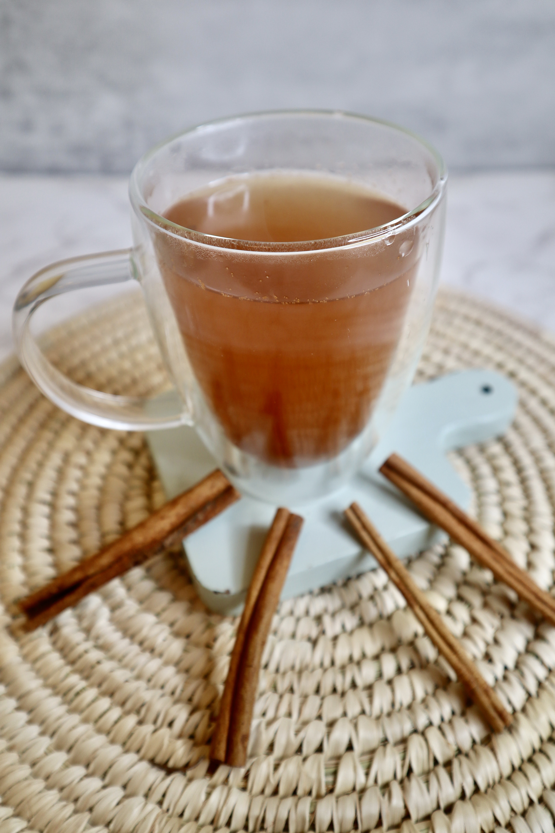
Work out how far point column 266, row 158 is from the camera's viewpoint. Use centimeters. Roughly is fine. Approximately 28 centimeters.
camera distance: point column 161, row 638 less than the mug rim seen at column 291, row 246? no
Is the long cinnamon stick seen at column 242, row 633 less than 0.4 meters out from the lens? yes
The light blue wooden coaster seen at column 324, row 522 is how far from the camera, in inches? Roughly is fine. Estimated at 11 inches.
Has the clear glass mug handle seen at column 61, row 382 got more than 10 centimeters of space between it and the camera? yes
